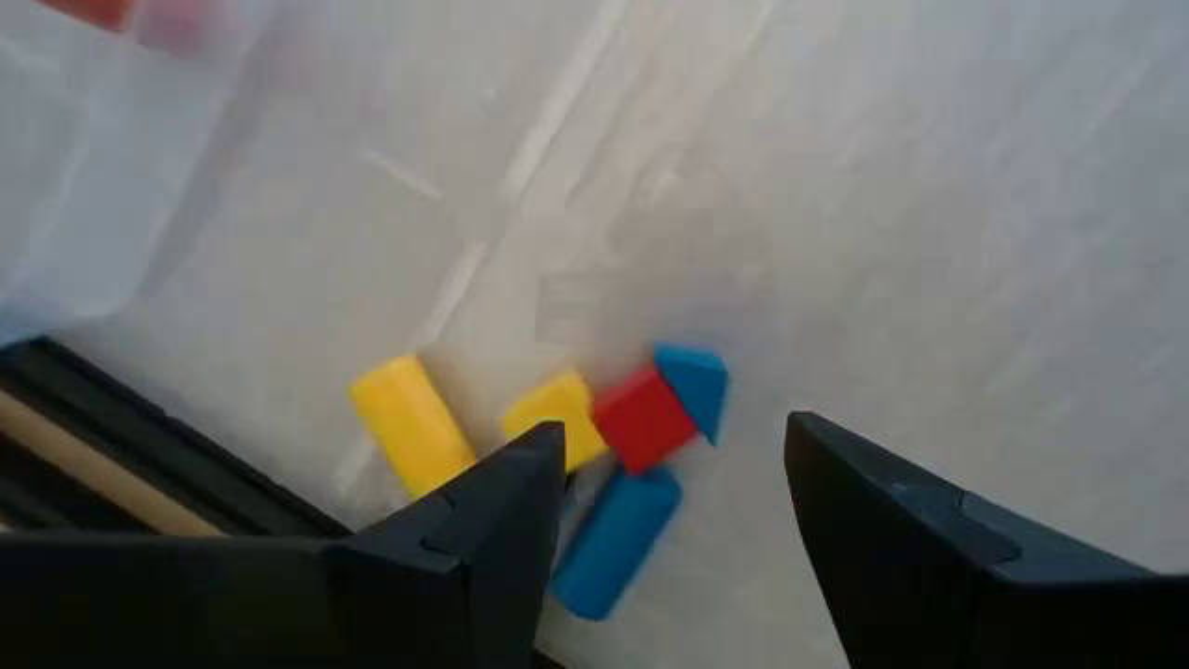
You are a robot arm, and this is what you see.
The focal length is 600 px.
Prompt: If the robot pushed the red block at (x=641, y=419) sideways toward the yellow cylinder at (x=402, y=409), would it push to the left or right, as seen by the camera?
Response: left

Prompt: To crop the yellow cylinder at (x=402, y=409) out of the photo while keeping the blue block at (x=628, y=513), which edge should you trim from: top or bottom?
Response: top

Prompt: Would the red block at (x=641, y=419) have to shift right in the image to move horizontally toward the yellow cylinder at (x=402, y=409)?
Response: no

